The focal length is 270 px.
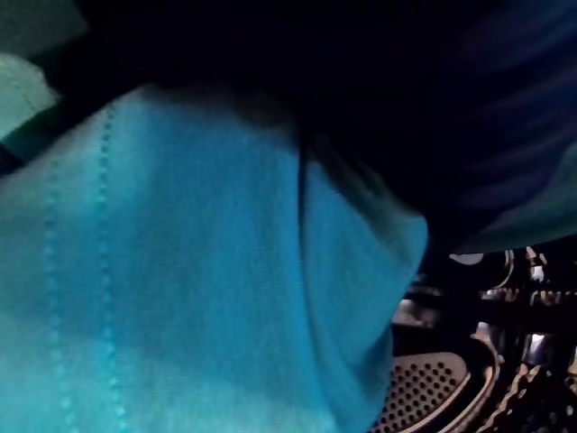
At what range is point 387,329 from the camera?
7.0 cm

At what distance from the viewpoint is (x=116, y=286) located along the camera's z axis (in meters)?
0.07

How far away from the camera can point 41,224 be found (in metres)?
0.04

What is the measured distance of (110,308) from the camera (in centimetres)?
7.0

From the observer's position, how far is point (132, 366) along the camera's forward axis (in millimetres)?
53

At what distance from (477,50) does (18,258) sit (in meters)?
0.08

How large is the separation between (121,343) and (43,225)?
3.7 centimetres

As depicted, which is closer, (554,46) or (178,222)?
(554,46)

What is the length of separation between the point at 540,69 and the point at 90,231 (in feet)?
0.23

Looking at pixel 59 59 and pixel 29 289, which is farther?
pixel 59 59

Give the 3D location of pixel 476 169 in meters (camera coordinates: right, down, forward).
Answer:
(0.044, -0.014, 0.067)

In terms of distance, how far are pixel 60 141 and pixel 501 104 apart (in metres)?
0.08

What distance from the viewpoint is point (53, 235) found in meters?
0.04

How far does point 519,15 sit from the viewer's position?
3.3 cm

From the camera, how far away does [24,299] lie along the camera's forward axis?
0.04 m

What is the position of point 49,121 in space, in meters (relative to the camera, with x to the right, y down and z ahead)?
(-0.059, -0.025, 0.066)

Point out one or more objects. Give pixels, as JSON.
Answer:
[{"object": "perforated drum", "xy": [424, 397]}, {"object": "teal cloth", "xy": [180, 298]}]
